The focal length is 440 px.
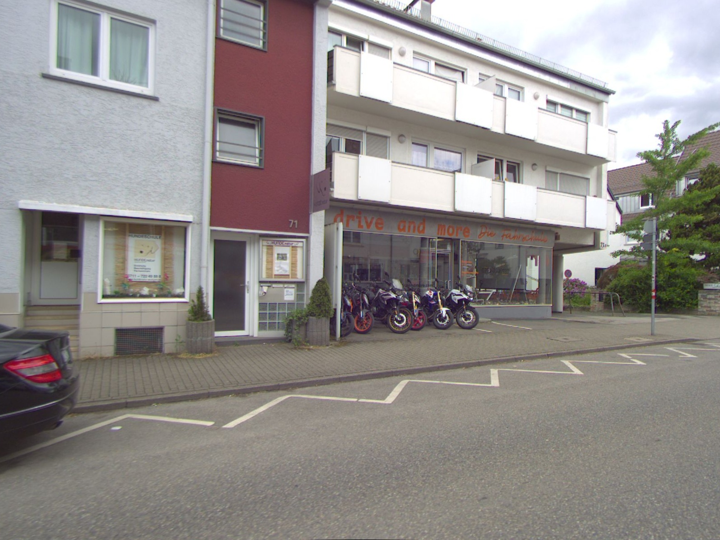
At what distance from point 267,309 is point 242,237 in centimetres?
158

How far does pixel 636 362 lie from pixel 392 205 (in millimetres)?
7991

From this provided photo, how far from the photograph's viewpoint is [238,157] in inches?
354

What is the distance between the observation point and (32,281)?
839cm

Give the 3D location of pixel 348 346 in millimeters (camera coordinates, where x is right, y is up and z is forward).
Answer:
(-220, -1425, 8562)

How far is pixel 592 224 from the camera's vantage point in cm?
1813

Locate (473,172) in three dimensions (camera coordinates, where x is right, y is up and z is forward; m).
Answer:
(3.61, 2.97, 14.05)

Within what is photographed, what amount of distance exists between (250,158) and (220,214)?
1284mm

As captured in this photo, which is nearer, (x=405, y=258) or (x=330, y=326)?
(x=330, y=326)

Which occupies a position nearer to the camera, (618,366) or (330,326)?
(618,366)

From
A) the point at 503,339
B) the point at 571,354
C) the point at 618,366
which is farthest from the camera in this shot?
the point at 503,339

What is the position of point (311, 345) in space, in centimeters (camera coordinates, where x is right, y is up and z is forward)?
(-94, -140, 857)

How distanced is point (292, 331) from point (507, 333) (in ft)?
17.6

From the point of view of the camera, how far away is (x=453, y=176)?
13617 mm

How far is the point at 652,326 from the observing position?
1338 centimetres

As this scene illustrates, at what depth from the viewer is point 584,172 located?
18904 millimetres

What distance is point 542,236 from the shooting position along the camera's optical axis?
17373 millimetres

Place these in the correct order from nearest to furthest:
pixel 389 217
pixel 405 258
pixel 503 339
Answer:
pixel 503 339 < pixel 389 217 < pixel 405 258

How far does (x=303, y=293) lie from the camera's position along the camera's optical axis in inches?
383

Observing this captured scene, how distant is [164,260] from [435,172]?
819 cm

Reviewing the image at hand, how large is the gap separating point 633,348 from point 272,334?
7987 millimetres

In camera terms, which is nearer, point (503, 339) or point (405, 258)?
point (503, 339)

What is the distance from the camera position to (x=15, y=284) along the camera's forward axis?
23.9ft
